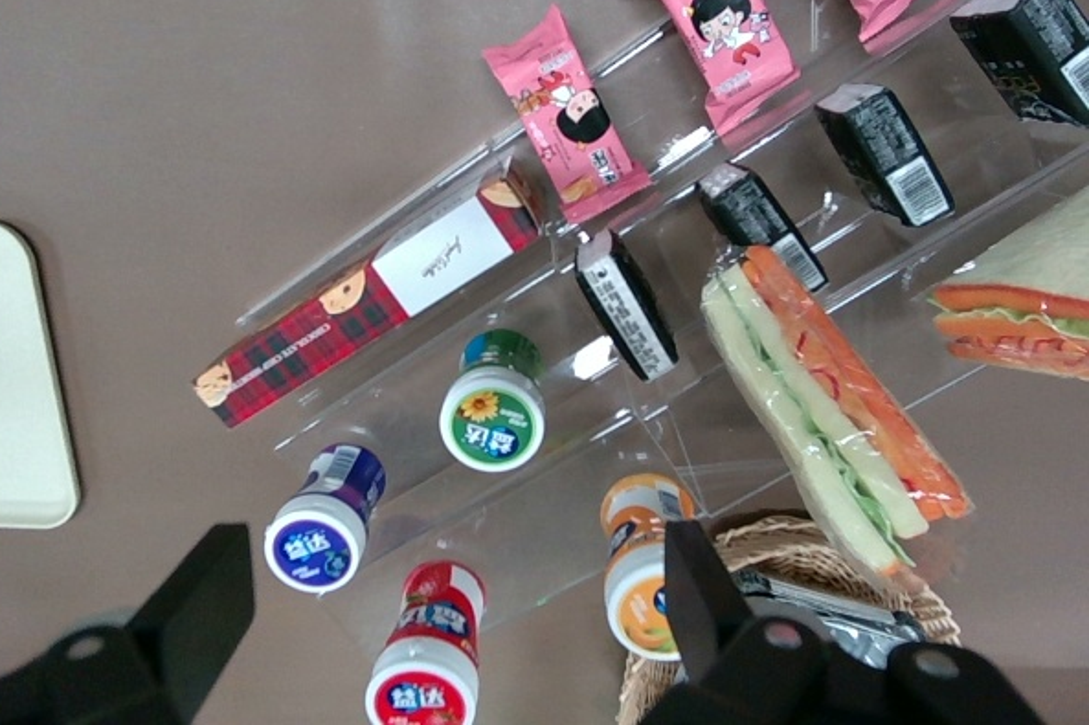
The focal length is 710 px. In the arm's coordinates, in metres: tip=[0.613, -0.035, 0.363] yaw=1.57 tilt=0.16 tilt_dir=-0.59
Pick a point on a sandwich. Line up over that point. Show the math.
Sandwich: at (832, 397)
Where the gripper would land: (541, 232)
Gap right in the picture ≈ 0.138 m
Gap up in the picture ≈ -0.039 m
Picture right, in the arm's axes = (cos(yaw), sin(yaw)) = (cos(1.57), sin(1.57)) = (0.001, 1.000)
Picture up, in the arm's axes = (-sin(yaw), cos(yaw)) = (-1.000, 0.001)
Move = gap right * picture right + gap up * picture up = 0.138 * (0.001, 1.000) + (-0.039) * (-1.000, 0.001) = (0.039, 0.138) m
New position = tip + move = (0.613, -0.035) + (0.039, 0.138) = (0.652, 0.103) m
Length of the move = sqrt(0.039^2 + 0.138^2) = 0.143 m
Lined up before the move (within 0.02 m)? 0.143 >= 0.02, so no
